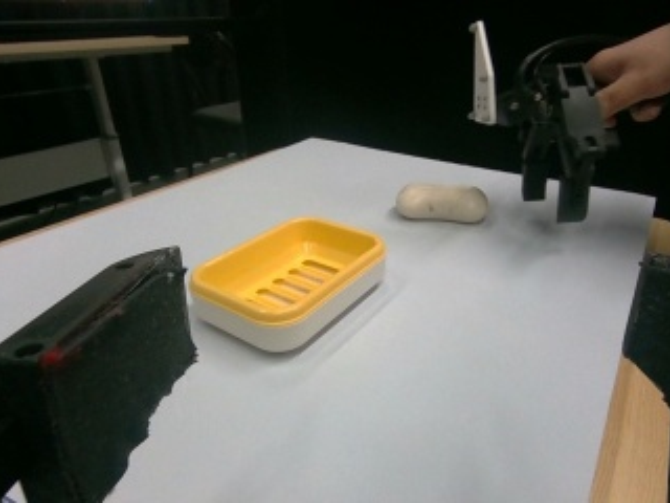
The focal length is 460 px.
> In terms of distance to the camera, which is greater: the cream soap bar seen at (442, 204) or the soap dish seen at (287, 275)?
Measured from the camera, the farther of the cream soap bar seen at (442, 204) and the soap dish seen at (287, 275) is the cream soap bar.
> Quick check: how far is point (63, 112) from the soap dish seen at (287, 275) (centimetres)?
distance from point (63, 112) to the soap dish seen at (287, 275) is roughly 221.7 cm
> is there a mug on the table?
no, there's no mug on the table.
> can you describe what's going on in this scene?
a soap dish and a rounded bar that looks like soap are sitting on a pale tabletop. a hand at the right is holding a dark gripper-like device over the table, and the jaws of another gripper show at the edges of the view. the background is mostly dark, with another table off to the left.
> please estimate depth for point (302, 36)
Measure in centimetres.
The photo places point (302, 36) at a depth of 120.2 cm.
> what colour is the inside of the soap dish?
it's yellow.
